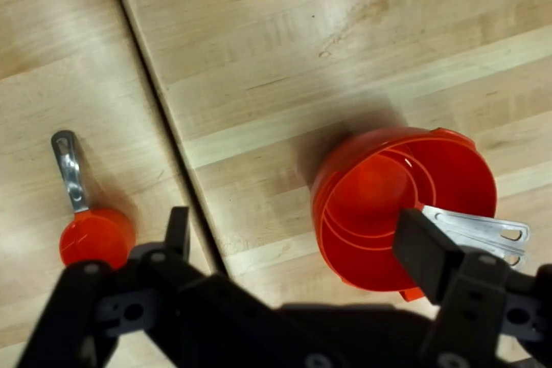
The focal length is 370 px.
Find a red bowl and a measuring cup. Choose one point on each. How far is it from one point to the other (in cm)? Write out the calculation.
Red bowl: pixel (360, 273), depth ≈ 31.0 cm
Measuring cup: pixel (97, 237), depth ≈ 33.4 cm
Gap across the image ≈ 22.6 cm
Depth gap = 33.4 - 31.0 = 2.4 cm
Total distance = √(gap across the image² + depth gap²) = √(22.6² + 2.4²) = 22.7 cm
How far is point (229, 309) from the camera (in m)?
0.085
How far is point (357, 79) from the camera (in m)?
0.320
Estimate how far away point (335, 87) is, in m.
0.321
